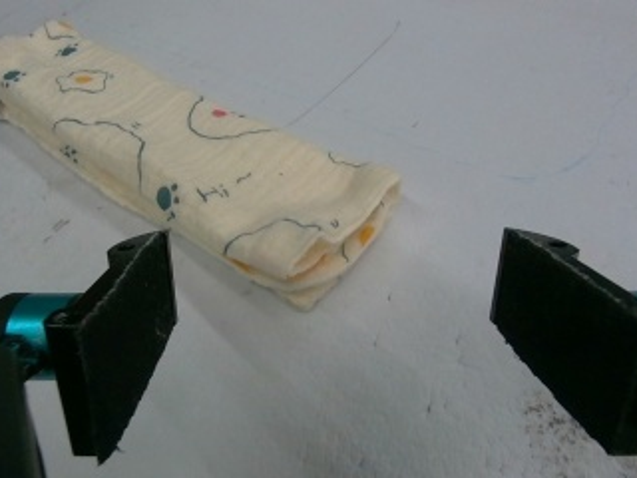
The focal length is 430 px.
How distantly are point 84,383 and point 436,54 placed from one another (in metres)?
0.255

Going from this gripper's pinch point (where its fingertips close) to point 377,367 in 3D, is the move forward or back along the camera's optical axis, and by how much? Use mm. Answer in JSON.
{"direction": "forward", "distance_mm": 39}

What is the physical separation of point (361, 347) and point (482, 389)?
0.041 metres

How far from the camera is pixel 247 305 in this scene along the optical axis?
17.0 centimetres

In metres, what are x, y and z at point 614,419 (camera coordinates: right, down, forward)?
(0.047, 0.029, 0.072)

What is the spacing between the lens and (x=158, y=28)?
32.0cm

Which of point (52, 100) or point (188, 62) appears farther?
point (188, 62)

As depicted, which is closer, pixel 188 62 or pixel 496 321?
pixel 496 321

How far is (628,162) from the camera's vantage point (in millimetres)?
195

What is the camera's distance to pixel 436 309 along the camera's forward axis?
16.2 cm

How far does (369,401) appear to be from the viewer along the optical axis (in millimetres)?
145

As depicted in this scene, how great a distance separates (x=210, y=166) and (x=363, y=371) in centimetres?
10.7

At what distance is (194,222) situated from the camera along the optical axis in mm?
167

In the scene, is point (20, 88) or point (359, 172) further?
point (20, 88)

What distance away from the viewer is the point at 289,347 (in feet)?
0.520

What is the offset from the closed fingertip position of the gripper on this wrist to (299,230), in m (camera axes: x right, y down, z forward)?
(-0.007, -0.009, 0.035)

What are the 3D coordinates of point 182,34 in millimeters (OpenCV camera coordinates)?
(-100, -149, 308)

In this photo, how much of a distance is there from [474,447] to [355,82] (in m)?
0.192

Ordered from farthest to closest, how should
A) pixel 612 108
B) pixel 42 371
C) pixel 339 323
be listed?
pixel 612 108
pixel 339 323
pixel 42 371

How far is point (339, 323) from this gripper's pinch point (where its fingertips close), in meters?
0.056

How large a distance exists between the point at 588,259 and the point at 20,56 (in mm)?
326

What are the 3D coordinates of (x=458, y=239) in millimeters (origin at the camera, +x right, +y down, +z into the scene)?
(56, 0, 179)

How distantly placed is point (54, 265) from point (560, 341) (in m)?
0.199

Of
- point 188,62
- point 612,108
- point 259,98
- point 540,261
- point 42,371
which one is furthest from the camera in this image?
point 188,62

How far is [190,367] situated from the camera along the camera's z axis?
157 millimetres

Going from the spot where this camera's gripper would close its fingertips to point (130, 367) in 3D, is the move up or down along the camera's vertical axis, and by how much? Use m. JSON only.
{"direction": "down", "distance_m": 0.017}

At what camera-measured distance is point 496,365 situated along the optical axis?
148 mm
